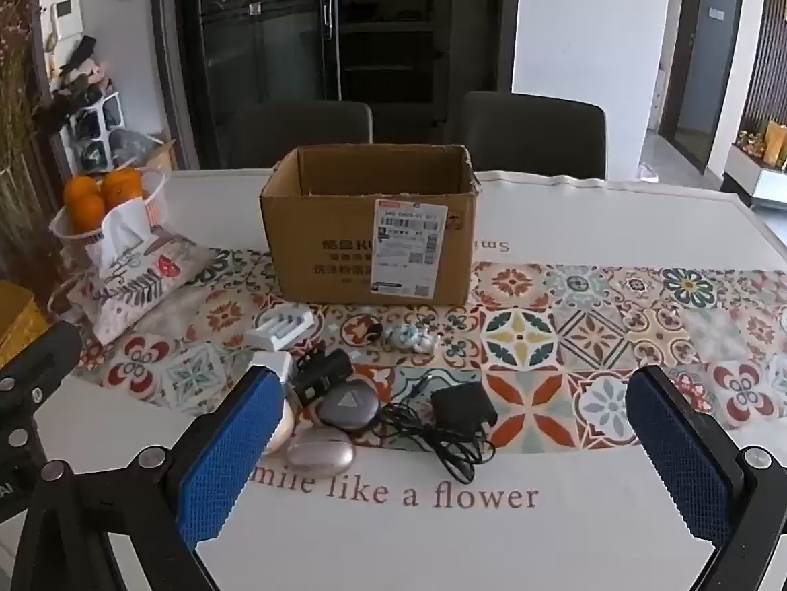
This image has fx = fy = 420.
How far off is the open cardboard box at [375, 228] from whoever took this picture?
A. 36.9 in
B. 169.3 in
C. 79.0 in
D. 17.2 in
D.
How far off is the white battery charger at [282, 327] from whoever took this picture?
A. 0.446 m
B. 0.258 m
A.
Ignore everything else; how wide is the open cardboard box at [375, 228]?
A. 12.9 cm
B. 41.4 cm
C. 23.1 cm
C.
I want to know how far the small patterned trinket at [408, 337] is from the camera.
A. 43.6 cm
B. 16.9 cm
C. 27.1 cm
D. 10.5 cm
A.
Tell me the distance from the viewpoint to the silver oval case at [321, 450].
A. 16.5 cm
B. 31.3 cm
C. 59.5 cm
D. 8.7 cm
B.
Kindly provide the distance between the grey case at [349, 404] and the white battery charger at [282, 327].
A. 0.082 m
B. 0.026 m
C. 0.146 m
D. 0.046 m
C.
